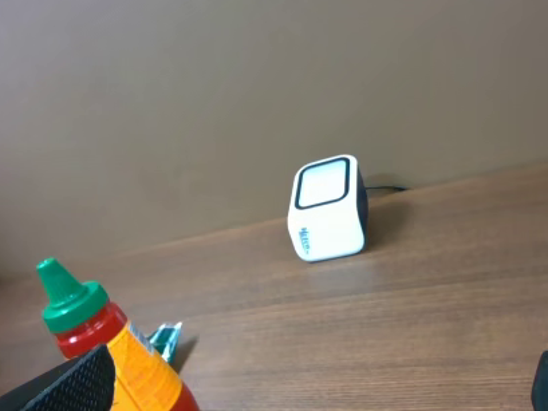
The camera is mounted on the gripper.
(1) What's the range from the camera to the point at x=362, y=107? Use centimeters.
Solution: about 59 centimeters
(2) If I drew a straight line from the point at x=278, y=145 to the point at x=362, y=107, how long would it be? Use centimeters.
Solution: about 14 centimeters
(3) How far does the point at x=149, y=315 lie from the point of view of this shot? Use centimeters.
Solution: about 59 centimeters
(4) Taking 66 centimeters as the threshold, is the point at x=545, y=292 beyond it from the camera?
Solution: no
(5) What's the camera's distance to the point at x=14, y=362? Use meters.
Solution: about 0.62 meters
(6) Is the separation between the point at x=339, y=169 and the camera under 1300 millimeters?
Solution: yes
